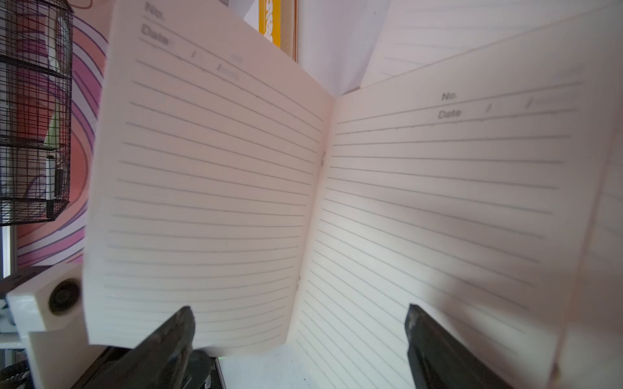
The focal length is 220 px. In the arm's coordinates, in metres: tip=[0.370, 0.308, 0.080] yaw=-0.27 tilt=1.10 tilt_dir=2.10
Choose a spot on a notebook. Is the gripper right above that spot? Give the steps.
Notebook: pixel (293, 209)
Going straight down, the gripper lands at: (387, 299)
Error right in the picture ≈ -0.062 m
Error up in the picture ≈ 0.054 m
Picture right, in the arm's axes = (cos(yaw), sin(yaw)) = (cos(-0.27), sin(-0.27)) = (0.964, -0.267)
Picture up, in the arm's axes = (-sin(yaw), cos(yaw)) = (0.267, 0.964)
Move = error right · picture right + error up · picture up = -0.062 · (0.964, -0.267) + 0.054 · (0.267, 0.964) = (-0.045, 0.069) m
Goal = tip + move = (0.370, 0.308) + (-0.045, 0.069) = (0.325, 0.377) m
Distance to move = √((-0.045)² + 0.069²) = 0.082 m
Lined up (within 0.02 m)? 0.082 ≥ 0.02, so no
